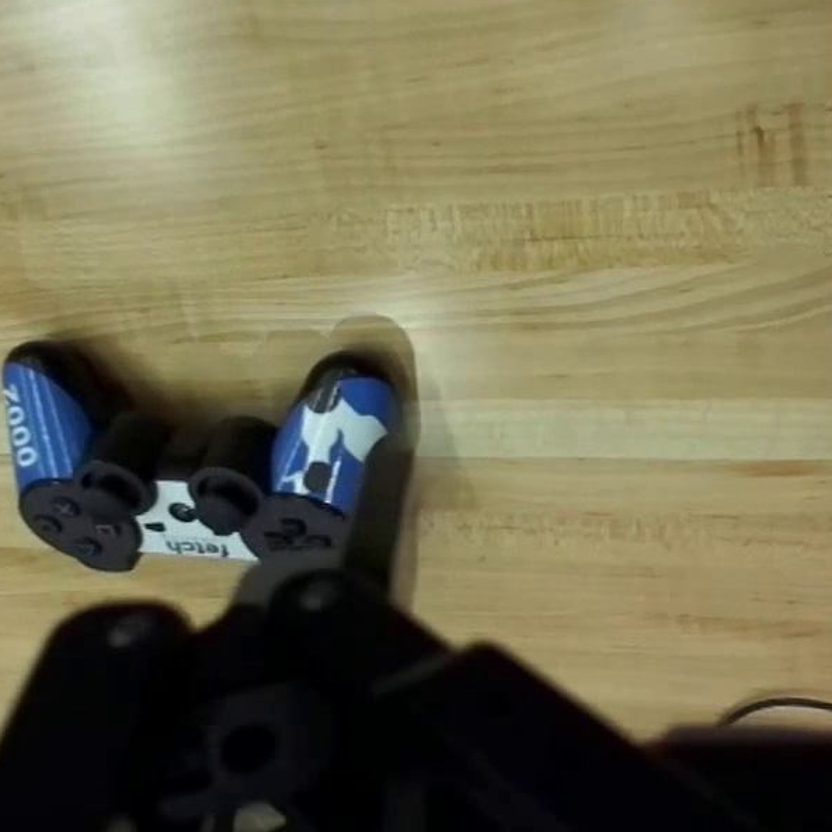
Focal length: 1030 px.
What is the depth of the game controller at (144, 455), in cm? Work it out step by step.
True size ≈ 13.7 cm
Edge pixels: (11, 455), (371, 455)
Size in the image = 371 - 11 = 360 px
Depth = focal length · true size / size in the image = 1030 · 13.7 / 360 = 39.2 cm
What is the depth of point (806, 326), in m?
0.345
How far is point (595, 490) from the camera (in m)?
0.396
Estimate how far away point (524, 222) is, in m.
0.343
